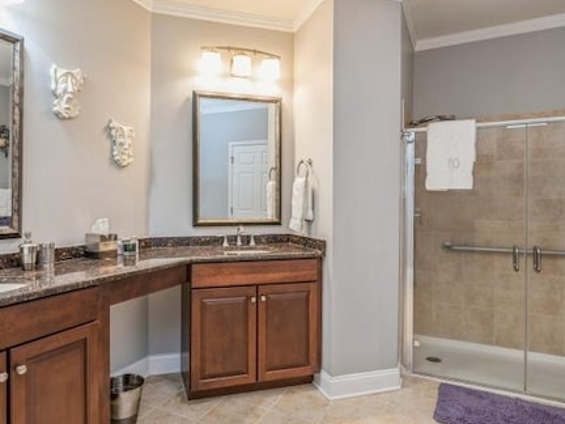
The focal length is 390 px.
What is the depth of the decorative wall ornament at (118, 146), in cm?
252.3
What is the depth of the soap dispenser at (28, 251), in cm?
191.8
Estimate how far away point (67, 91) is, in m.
2.17
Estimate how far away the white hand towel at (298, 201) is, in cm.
266.8
